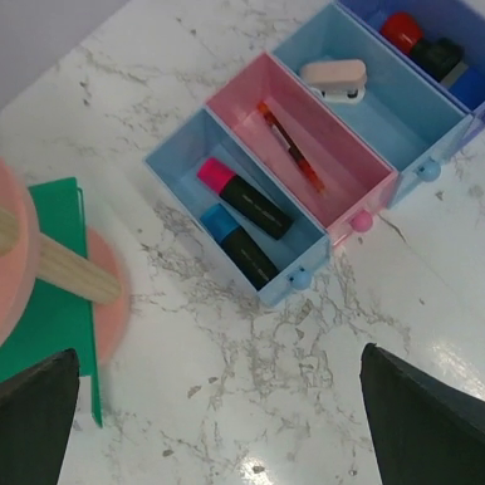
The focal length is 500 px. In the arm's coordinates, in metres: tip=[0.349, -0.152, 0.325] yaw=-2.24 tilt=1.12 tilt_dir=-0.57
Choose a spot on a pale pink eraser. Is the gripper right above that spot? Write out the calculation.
Pale pink eraser: at (339, 76)
Where the gripper would land: (291, 395)
Offset right in the picture ~ 0.060 m
Offset up in the picture ~ 0.287 m
Picture right, in the arm's axes = (cos(yaw), sin(yaw)) = (cos(-2.24), sin(-2.24)) = (-0.620, -0.784)
Picture up, in the arm's axes = (-sin(yaw), cos(yaw)) = (0.784, -0.620)
Move = offset right * picture right + offset up * picture up = 0.060 * (-0.620, -0.784) + 0.287 * (0.784, -0.620) = (0.188, -0.225) m
Goal = tip + move = (0.349, -0.152) + (0.188, -0.225) = (0.537, -0.377) m
Length of the move = sqrt(0.188**2 + (-0.225)**2) = 0.293 m
Lined up (within 0.02 m)? 0.293 >= 0.02, so no
